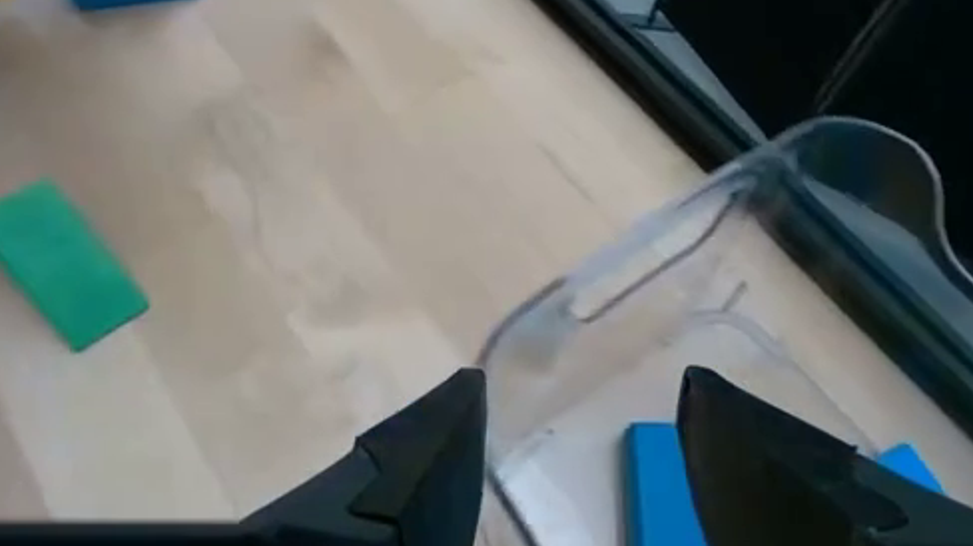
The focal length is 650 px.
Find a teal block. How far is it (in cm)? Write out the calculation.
Pixel: (44, 246)
Opposite edges: (5, 197), (114, 328)
Size in pixels = √((114 - 5)² + (328 - 197)²) = 170 px
True size ≈ 6.1 cm
Depth = focal length · true size / size in pixels = 650 · 6.1 / 170 = 23.3 cm
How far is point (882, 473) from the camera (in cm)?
7.0
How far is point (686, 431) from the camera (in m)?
0.102
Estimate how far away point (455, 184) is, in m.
0.294
